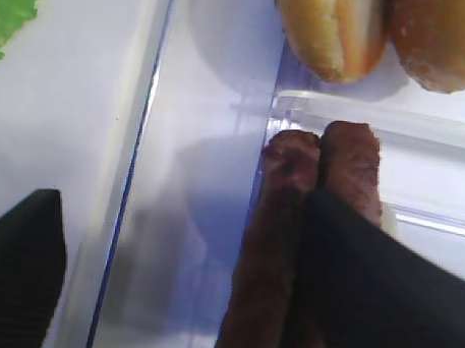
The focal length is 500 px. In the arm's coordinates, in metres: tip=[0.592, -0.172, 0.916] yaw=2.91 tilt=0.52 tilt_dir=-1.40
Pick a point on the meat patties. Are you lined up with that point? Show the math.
Meat patties: at (290, 241)
Spot straight below the gripper: (232, 191)
Gap right in the image ~ 0.025 m
Gap up in the image ~ -0.007 m
Image right, in the arm's axes = (cos(yaw), sin(yaw)) = (cos(2.91), sin(2.91)) = (-0.973, 0.230)
Image up, in the arm's axes = (-sin(yaw), cos(yaw)) = (-0.230, -0.973)
Move = gap right * image right + gap up * image up = 0.025 * (-0.973, 0.230) + (-0.007) * (-0.230, -0.973) = (-0.023, 0.013) m
Target = tip + move = (0.592, -0.172) + (-0.023, 0.013) = (0.569, -0.159) m
Length of the move = sqrt((-0.023)**2 + 0.013**2) = 0.026 m
Lined up (within 0.02 m)? 0.026 >= 0.02, so no
